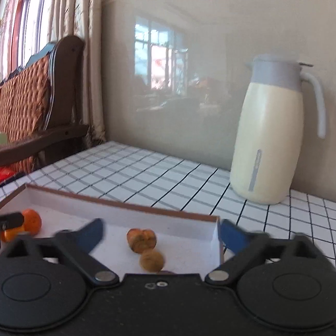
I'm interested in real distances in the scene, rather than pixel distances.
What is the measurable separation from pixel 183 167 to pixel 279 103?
10.75 inches

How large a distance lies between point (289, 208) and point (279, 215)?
0.042 m

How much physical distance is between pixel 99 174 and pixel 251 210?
33.7 cm

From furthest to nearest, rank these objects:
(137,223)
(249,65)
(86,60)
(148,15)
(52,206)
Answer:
(86,60), (148,15), (249,65), (52,206), (137,223)

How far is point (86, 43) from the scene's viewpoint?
0.536 m

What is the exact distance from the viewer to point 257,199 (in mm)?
330

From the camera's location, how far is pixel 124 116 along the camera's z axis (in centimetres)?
63.0

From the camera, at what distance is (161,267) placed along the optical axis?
0.191 meters

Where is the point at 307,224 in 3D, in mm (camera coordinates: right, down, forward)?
(255, 100, 272)

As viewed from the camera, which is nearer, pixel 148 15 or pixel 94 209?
pixel 94 209

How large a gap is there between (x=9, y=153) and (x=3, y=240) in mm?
309

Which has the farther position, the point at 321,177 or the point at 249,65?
the point at 321,177

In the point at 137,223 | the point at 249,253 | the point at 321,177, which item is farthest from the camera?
the point at 321,177

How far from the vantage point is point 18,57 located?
1248 millimetres

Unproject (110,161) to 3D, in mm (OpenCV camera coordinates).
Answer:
(-151, -19, 495)

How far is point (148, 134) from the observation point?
0.601m

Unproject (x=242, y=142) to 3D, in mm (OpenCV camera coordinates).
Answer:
(136, -47, 332)

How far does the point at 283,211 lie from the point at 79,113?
0.703 m

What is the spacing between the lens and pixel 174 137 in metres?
0.557

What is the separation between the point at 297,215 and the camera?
0.301m

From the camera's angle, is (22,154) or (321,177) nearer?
(321,177)

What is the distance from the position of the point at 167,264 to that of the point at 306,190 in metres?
0.393

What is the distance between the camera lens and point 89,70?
576mm
